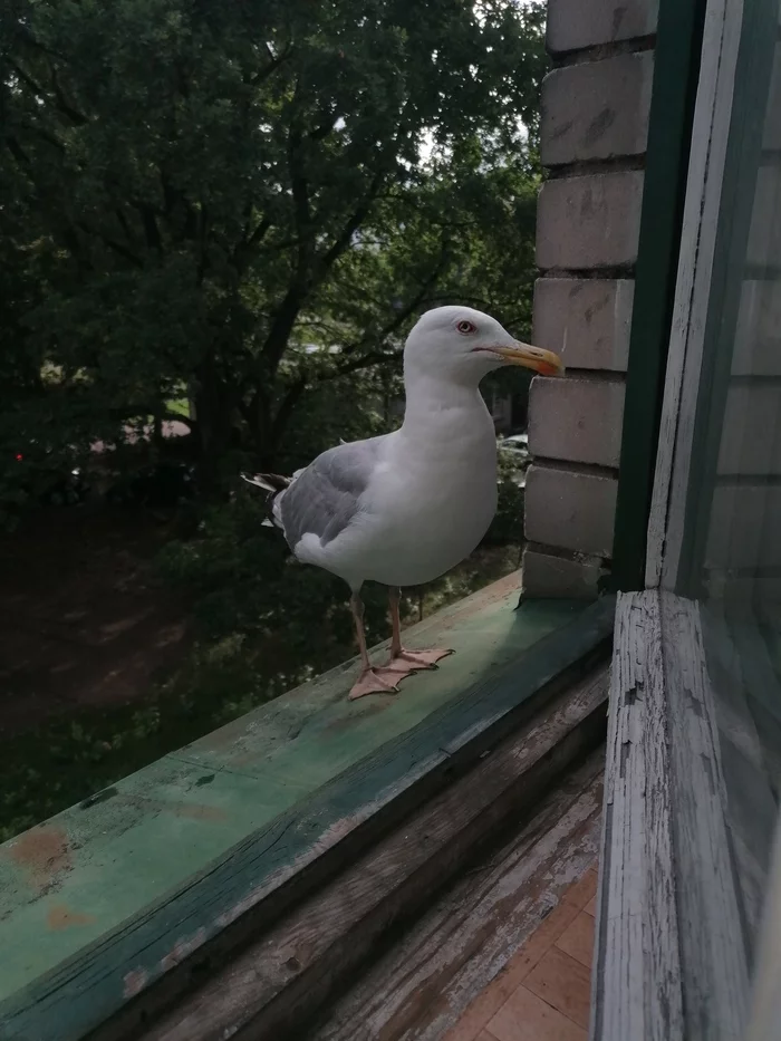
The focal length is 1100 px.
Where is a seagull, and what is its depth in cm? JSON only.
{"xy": [406, 481], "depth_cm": 105.8}
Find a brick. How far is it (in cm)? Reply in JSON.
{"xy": [596, 109], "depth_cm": 116.2}
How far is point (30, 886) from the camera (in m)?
0.874
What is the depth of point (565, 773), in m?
1.022
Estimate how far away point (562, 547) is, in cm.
130.8
